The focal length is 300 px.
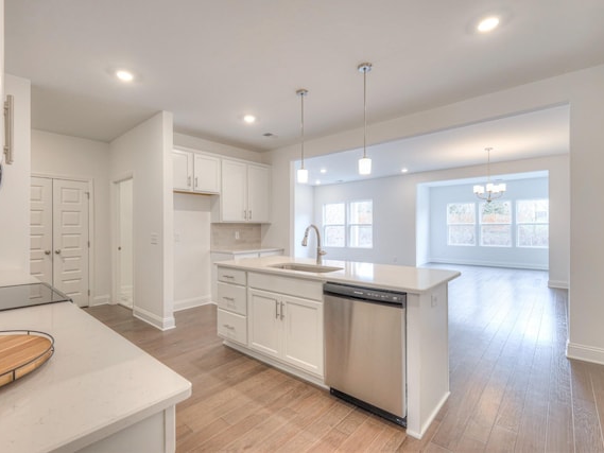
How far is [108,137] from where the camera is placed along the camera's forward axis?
15.4 feet

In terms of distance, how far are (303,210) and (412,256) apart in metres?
3.75

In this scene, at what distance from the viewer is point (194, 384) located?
242 cm

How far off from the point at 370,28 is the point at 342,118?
181 centimetres

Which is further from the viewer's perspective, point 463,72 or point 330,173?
point 330,173

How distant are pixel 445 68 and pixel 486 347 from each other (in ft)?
9.10

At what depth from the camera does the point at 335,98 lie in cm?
339

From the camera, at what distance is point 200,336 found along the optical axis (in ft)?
11.5

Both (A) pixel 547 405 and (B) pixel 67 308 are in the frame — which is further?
(A) pixel 547 405

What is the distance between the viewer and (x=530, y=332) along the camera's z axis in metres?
3.59

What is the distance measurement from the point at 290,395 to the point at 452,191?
9.27 meters

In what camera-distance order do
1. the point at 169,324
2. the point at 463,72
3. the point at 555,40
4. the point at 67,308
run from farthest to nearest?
the point at 169,324 > the point at 463,72 > the point at 555,40 > the point at 67,308

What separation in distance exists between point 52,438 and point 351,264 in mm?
2520

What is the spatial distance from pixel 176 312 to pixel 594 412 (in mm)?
4492

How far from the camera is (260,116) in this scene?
3.92 meters

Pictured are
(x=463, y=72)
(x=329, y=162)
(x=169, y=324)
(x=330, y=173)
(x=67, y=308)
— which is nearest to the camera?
(x=67, y=308)

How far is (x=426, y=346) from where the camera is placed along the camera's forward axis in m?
1.93

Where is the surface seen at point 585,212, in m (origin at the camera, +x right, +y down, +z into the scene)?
(2.62, -0.13, 2.89)

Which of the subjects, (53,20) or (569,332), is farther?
(569,332)

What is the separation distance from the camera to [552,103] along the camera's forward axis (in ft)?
9.92

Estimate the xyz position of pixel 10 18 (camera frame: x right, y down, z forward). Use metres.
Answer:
(-1.99, -1.42, 2.03)

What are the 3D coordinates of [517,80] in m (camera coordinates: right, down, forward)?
(2.10, -1.43, 3.03)

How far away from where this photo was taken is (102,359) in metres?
0.92
